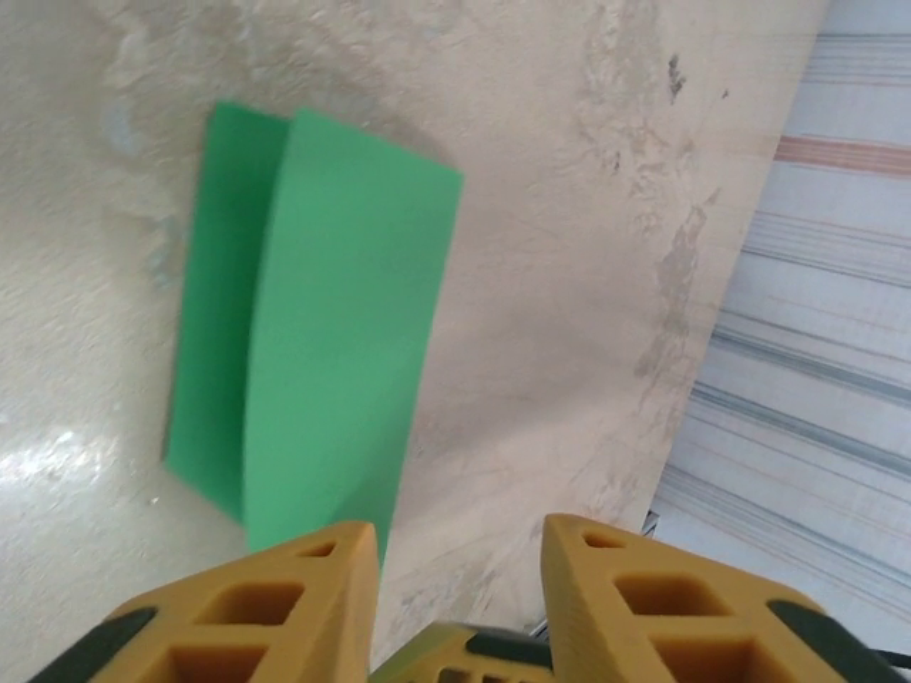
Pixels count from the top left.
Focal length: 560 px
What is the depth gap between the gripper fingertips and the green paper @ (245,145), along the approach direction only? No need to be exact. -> approximately 8 centimeters
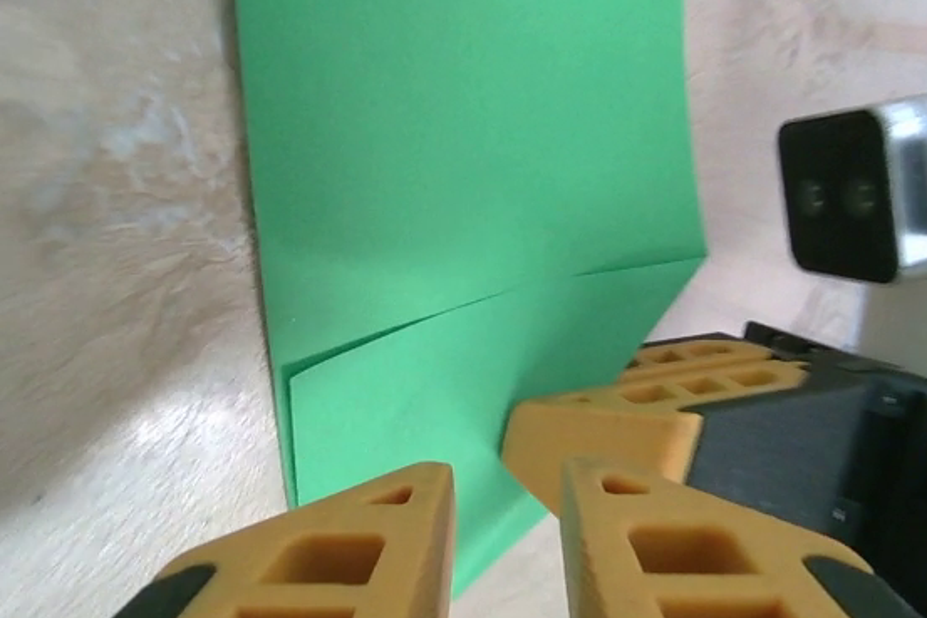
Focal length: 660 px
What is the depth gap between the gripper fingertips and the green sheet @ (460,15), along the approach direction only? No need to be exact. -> approximately 5 centimeters
